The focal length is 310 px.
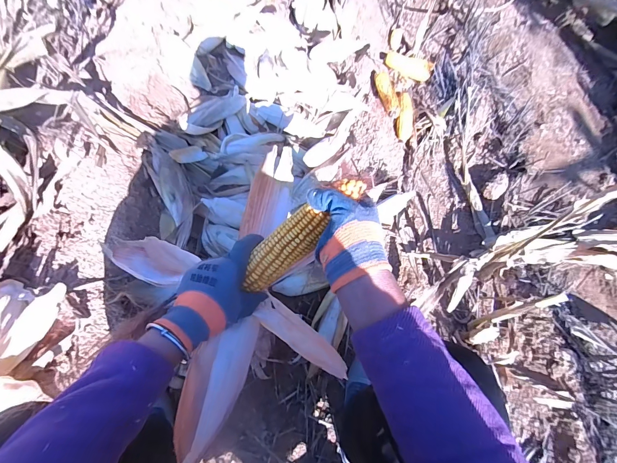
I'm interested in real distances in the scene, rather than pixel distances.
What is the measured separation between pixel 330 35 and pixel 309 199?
0.95 metres

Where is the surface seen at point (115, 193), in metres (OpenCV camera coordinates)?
(-0.483, -0.095, 0.784)

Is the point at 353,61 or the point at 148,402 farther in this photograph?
the point at 353,61

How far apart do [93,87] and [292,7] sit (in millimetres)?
735

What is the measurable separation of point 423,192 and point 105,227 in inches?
33.37

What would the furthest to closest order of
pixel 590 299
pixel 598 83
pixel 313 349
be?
pixel 598 83 → pixel 590 299 → pixel 313 349

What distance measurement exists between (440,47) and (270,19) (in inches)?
24.40

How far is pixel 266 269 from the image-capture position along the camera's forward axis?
39.8 cm

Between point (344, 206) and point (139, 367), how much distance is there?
0.26m

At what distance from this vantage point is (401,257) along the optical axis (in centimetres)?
82.4

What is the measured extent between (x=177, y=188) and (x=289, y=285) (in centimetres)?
36.0

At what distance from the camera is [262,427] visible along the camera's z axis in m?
0.69

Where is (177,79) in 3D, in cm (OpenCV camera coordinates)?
(-41.6, -48.4, 100.1)

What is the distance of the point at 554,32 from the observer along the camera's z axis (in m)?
1.07

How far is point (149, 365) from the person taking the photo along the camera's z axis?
30.6 cm

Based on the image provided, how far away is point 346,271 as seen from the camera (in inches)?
12.33

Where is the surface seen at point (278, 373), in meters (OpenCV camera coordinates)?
(-0.071, 0.330, 0.731)

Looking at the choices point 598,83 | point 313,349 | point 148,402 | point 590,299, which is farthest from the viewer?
point 598,83

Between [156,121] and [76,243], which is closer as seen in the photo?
[76,243]

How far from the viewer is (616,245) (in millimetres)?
763

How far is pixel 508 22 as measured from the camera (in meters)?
1.07

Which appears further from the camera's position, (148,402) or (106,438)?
(148,402)

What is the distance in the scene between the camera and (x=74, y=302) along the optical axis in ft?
2.22
